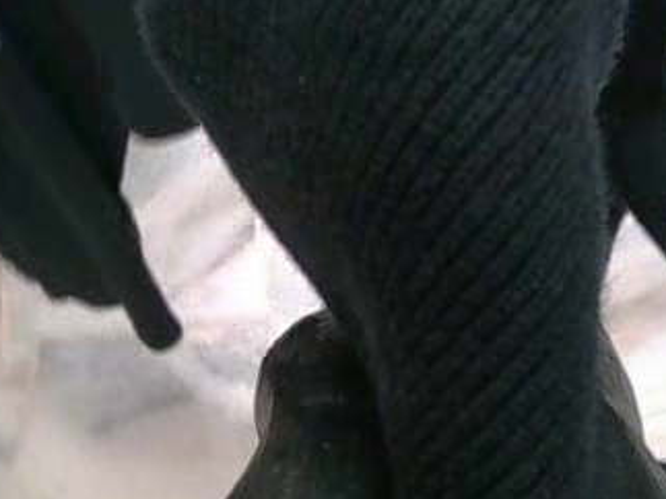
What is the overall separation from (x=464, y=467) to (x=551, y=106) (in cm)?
2.5

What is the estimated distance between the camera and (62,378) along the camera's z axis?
2.931 ft

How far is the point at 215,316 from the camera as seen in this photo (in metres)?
0.92

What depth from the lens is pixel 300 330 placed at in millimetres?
80

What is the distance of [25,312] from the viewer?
944 mm

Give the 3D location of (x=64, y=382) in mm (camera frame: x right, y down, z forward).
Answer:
(-289, 145, 890)

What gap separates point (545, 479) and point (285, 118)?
0.03m

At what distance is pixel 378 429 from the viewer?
2.56 inches

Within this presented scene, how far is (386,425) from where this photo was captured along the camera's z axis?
0.193 ft

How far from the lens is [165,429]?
85.0 centimetres

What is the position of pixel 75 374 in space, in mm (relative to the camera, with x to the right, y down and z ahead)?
(-279, 137, 895)

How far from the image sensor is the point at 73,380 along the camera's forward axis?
89.1cm

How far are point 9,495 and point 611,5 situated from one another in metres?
0.88

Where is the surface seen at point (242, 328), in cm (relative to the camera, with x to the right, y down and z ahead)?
(-9.9, 8.9, 90.5)

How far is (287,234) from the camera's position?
2.58 inches

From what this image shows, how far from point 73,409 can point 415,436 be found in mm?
877
